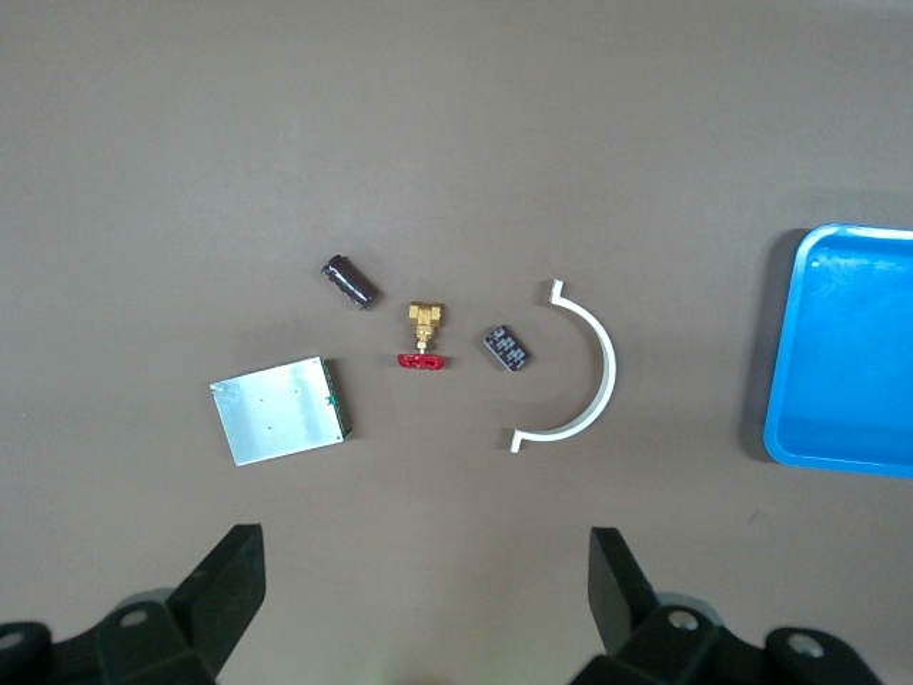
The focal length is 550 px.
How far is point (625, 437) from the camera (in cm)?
63.9
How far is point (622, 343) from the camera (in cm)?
62.3
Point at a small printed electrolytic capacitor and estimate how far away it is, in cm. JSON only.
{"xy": [337, 270], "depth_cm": 60.0}
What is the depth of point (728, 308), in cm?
61.3
